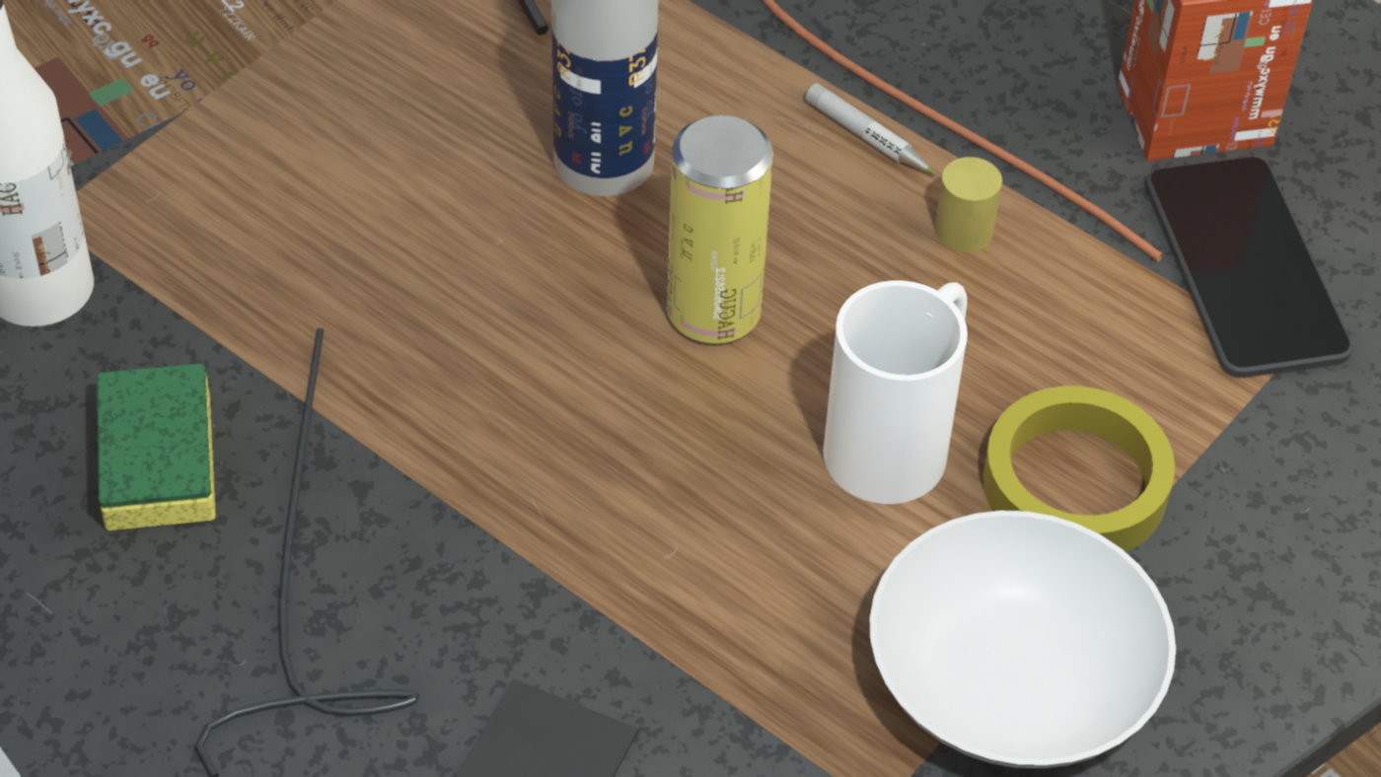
Seen from the camera, pixel (184, 482) lies at a depth of 5 ft.
The mug located at (890, 412) lies at roughly 5 ft from the camera.
From where the picture was taken, the phone located at (1248, 267) is about 5 ft away.
Judging by eye, pixel (1154, 650) is 4 ft from the camera.
The real-world distance between the bowl located at (1022, 639) and the phone located at (1248, 267) is approximately 1 ft.
